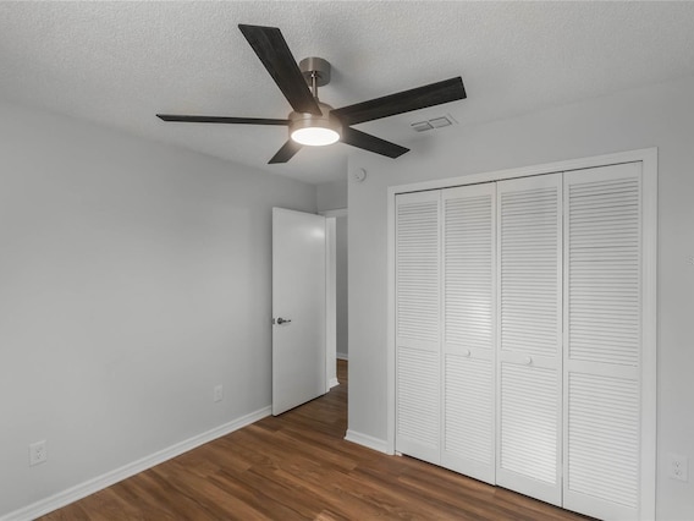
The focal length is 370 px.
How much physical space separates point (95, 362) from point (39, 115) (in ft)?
5.27

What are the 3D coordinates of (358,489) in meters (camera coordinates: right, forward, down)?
(0.08, 2.49, 1.53)

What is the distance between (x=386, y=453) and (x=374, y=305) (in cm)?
117

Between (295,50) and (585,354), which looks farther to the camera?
(585,354)

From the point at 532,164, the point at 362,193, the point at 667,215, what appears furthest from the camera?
the point at 362,193

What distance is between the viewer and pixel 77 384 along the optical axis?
2402 mm

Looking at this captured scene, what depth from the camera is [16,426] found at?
2137 mm

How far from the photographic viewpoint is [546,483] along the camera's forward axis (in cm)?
234

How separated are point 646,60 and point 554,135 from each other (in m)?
0.58

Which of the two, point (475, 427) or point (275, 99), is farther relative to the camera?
point (475, 427)

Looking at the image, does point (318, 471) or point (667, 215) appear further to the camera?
point (318, 471)

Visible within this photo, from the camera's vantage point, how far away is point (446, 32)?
158 cm

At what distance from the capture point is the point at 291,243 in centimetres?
388

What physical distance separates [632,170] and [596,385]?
1243 millimetres

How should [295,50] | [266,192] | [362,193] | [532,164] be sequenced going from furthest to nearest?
[266,192], [362,193], [532,164], [295,50]

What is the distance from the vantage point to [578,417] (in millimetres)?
2257

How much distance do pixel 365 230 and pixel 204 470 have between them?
2.19 meters

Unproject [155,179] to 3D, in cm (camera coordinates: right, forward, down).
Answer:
(-148, 286, -63)

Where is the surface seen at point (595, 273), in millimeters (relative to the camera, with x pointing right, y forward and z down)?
(1447, 2204, 74)

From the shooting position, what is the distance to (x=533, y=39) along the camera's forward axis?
1642mm

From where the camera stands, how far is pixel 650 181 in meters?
2.06

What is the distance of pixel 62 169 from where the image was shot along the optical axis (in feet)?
7.72

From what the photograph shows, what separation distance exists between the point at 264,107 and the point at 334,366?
10.9 ft
